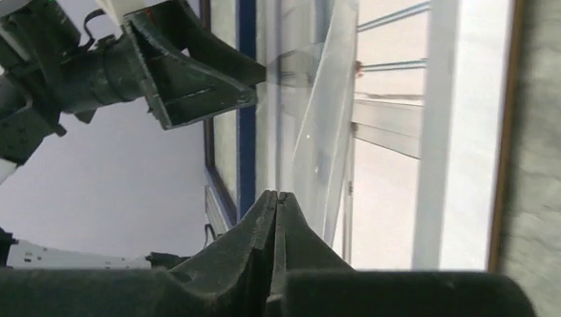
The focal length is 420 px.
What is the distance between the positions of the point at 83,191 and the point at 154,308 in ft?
3.110

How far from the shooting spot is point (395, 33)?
0.204 meters

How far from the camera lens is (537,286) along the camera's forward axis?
143mm

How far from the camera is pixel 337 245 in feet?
0.947

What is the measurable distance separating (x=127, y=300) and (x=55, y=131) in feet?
1.407

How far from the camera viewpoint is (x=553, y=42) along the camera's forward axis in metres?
0.128

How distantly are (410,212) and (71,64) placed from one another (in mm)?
332

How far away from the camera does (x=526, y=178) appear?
14.3 centimetres

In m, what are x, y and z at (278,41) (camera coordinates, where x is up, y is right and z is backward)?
(0.107, -0.002, -0.377)

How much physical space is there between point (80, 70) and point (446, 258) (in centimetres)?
35.0

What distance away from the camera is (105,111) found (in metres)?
0.848

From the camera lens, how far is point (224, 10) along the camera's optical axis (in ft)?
2.065

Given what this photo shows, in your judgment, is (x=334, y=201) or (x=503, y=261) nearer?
(x=503, y=261)

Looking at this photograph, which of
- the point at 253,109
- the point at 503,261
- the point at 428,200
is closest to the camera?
the point at 503,261

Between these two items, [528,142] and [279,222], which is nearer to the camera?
[279,222]

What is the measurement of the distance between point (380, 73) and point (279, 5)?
0.589 ft

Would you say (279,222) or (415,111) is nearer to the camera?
(279,222)

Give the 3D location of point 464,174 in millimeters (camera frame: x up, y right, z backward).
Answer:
(-6, 75, -167)

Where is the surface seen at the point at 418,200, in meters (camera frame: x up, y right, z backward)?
(-0.020, 0.067, -0.199)

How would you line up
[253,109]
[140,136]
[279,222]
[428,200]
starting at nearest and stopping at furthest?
[279,222]
[428,200]
[253,109]
[140,136]

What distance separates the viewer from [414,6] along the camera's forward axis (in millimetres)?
188

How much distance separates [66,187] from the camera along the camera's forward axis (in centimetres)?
87.3

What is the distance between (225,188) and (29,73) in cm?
41.3
